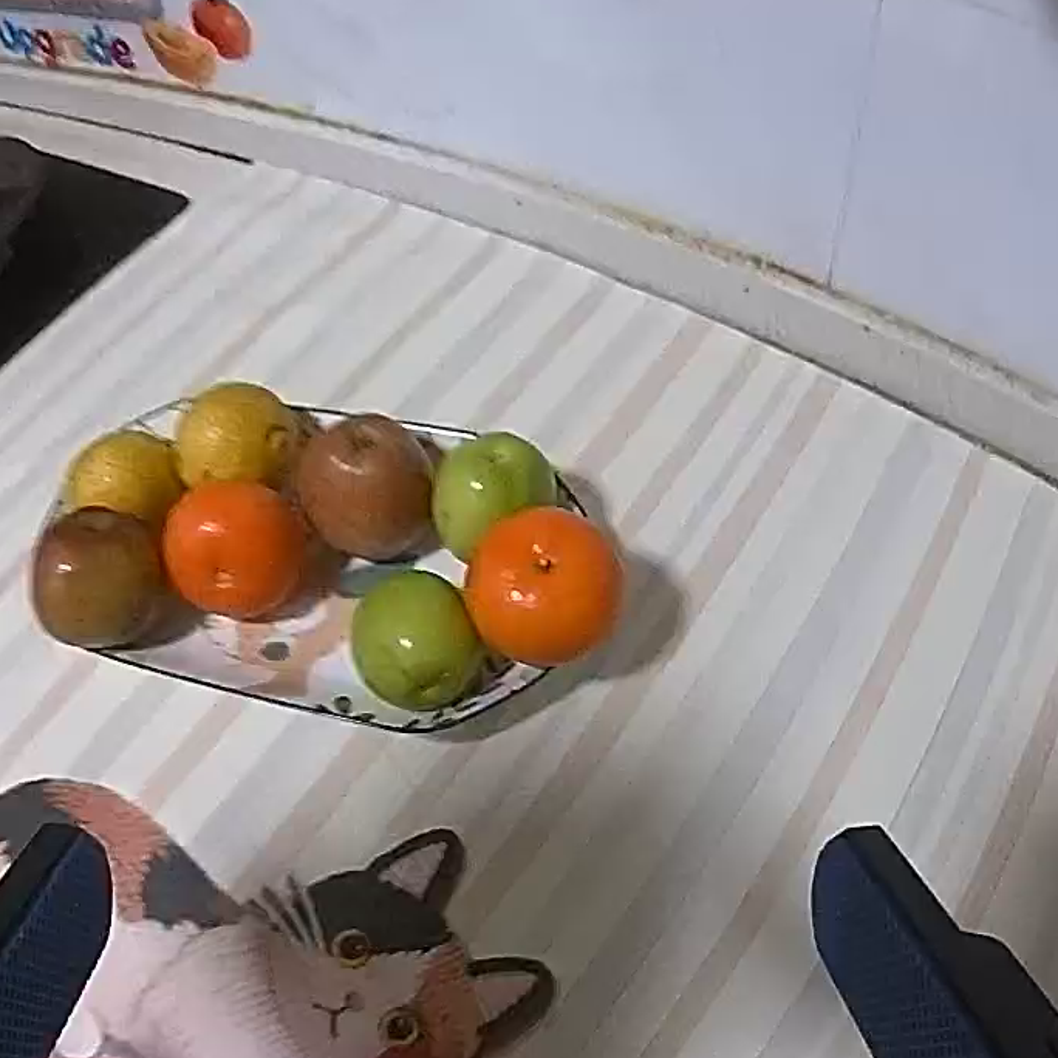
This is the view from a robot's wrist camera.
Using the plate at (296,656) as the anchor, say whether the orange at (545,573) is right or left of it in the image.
Right

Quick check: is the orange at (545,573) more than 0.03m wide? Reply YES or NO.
YES

